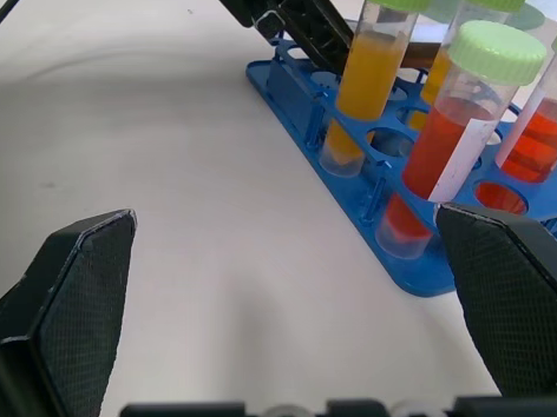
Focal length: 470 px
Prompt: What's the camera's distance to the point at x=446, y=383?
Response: 19.1 cm.

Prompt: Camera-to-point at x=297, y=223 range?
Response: 24.8 cm.

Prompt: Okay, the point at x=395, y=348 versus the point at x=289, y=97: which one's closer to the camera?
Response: The point at x=395, y=348.

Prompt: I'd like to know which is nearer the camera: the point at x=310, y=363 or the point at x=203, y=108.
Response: The point at x=310, y=363.

